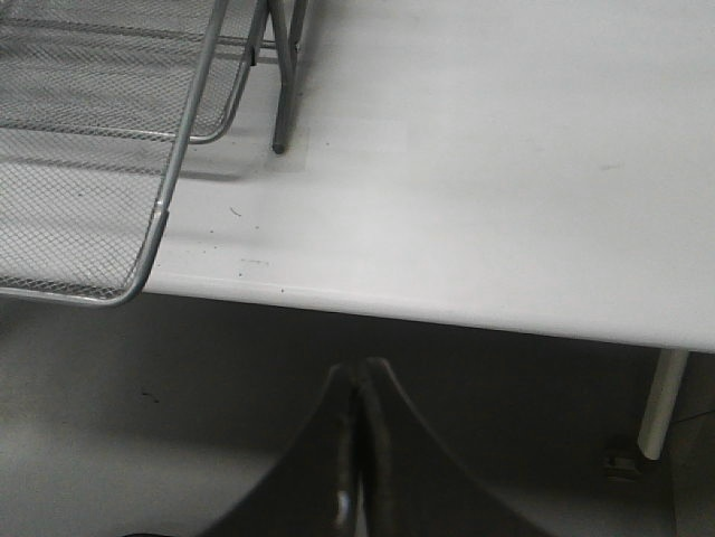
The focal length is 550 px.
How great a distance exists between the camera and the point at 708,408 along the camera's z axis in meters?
0.77

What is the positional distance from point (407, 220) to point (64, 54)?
315 mm

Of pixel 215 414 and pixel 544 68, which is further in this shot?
pixel 215 414

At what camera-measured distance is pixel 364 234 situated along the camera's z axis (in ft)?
1.27

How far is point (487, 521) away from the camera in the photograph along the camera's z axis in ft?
0.20

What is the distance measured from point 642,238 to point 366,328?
1.978 feet

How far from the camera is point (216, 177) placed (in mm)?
410

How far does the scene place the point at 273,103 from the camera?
43.6cm

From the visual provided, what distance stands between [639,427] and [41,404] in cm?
110.1

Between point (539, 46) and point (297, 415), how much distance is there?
30.93 inches

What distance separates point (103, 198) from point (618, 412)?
2.967ft

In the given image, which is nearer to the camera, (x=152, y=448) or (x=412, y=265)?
(x=412, y=265)

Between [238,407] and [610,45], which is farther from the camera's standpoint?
[238,407]

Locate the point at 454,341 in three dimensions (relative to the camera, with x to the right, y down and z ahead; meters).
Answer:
(0.180, 0.155, 0.988)

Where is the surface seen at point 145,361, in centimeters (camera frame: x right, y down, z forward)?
(-40.8, 20.8, 108.5)

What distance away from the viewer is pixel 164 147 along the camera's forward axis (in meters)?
0.42

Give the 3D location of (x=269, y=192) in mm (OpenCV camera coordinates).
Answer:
(-62, -46, 403)

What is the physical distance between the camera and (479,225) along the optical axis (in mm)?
386

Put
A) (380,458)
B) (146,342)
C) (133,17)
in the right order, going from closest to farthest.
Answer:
(380,458)
(133,17)
(146,342)

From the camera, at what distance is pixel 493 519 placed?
0.06 meters

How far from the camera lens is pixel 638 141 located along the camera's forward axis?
0.41 metres

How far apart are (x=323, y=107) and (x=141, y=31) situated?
0.545ft

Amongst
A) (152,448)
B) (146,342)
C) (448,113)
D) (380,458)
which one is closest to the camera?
(380,458)
